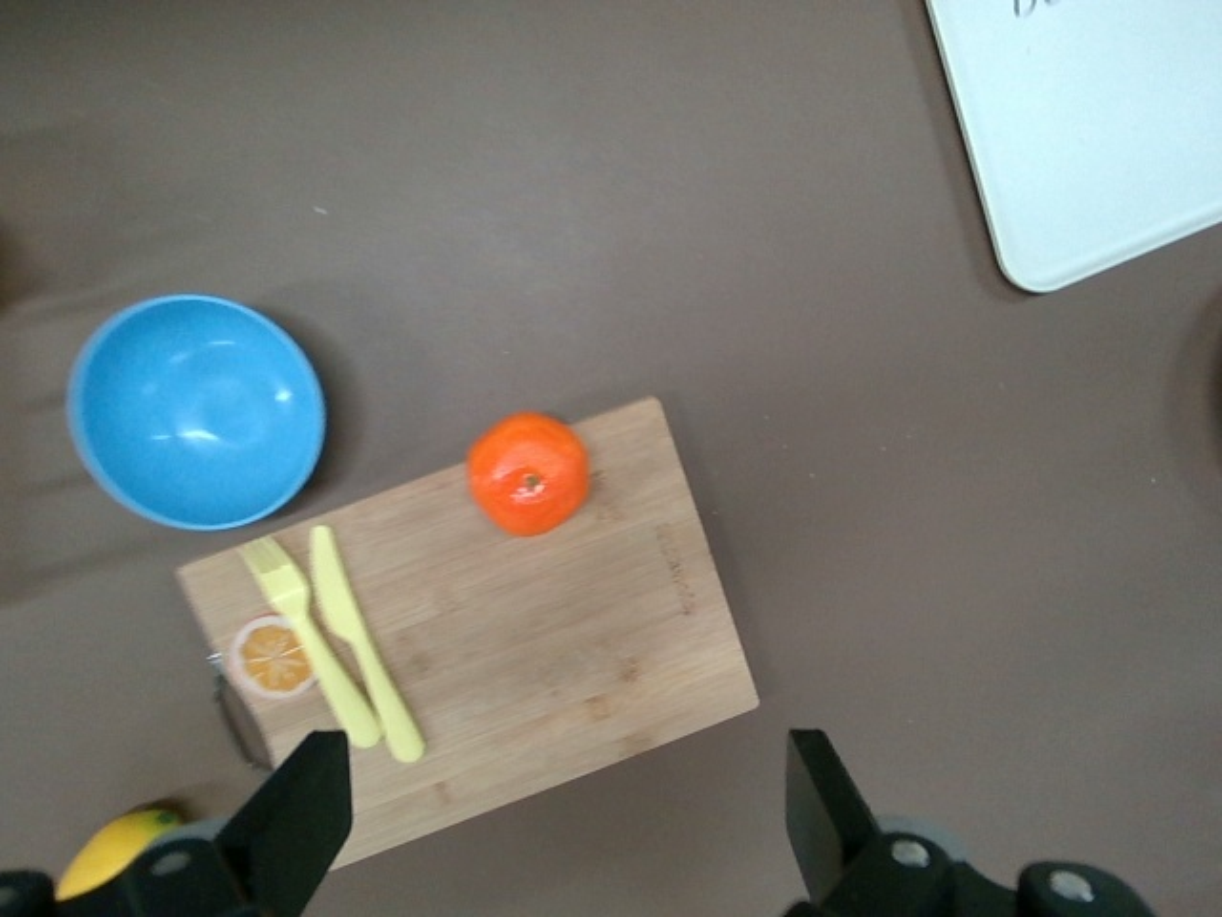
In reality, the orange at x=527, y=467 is 0.07 m wide.
